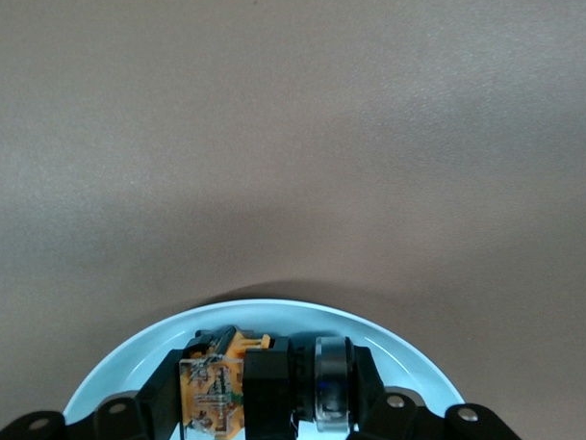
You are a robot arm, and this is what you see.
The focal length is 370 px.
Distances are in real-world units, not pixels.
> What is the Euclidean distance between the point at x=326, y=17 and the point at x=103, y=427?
about 0.156m
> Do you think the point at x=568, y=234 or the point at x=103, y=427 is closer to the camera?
the point at x=103, y=427
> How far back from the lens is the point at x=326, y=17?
about 0.144m
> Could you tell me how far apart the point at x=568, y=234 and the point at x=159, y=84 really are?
about 0.181m
